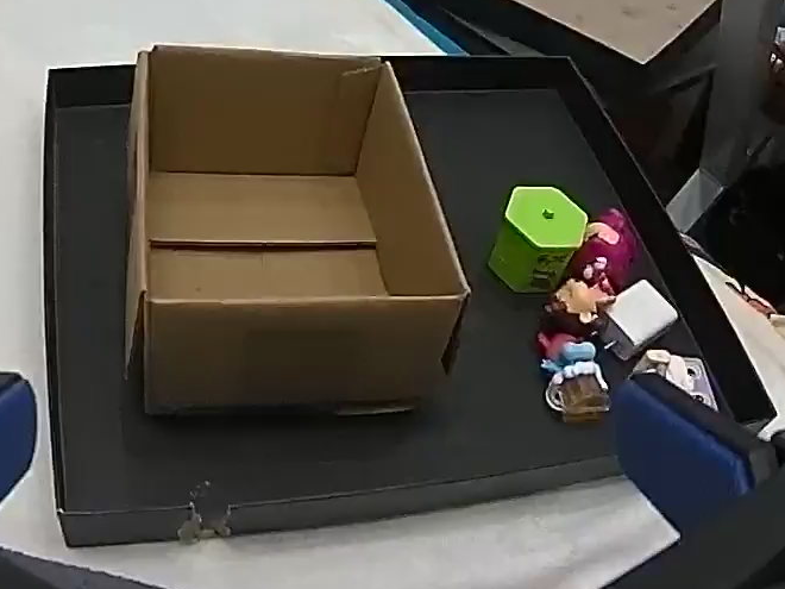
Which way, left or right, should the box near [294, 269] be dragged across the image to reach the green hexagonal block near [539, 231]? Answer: Right
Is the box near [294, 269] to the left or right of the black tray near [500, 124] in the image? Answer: Left
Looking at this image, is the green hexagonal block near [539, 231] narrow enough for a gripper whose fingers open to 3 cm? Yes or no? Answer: No
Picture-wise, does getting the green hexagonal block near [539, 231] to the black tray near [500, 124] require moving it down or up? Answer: Up
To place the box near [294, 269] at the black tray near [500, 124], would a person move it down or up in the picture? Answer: Up
